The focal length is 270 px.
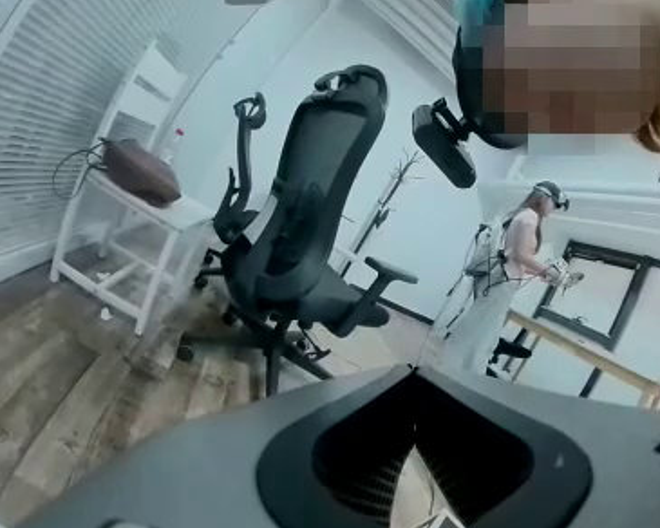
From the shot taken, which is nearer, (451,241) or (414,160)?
(414,160)

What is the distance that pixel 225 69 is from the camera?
1.450 metres

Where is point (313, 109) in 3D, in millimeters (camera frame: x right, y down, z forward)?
(-76, -508, 837)

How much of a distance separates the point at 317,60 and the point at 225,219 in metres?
2.075

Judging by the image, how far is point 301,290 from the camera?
0.745m

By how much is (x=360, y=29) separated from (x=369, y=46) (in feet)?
0.720

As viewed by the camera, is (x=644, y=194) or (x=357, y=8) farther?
(x=357, y=8)

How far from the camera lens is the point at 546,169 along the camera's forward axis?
2.556 metres

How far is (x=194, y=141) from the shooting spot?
180.2 cm

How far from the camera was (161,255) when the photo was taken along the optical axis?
863 millimetres

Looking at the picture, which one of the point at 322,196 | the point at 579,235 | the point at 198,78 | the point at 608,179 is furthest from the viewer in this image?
the point at 579,235

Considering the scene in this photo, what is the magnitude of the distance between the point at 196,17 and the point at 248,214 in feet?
3.482

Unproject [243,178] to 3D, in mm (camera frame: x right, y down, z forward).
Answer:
(-449, -418, 1359)

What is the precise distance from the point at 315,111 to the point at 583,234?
9.800 ft

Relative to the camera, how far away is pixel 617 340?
1.511 meters

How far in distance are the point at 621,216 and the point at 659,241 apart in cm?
42.1

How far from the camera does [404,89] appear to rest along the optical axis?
8.686 feet

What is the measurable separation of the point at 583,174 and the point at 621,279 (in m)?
1.270

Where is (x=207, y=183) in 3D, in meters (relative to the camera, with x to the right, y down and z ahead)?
(-1.277, -0.776, 2.730)

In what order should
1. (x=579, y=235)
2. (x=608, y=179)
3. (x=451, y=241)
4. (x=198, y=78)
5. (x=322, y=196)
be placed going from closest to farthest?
(x=322, y=196), (x=198, y=78), (x=608, y=179), (x=579, y=235), (x=451, y=241)

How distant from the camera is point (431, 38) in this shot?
2111 millimetres

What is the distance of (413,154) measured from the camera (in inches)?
111.92

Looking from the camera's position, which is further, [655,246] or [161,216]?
[655,246]
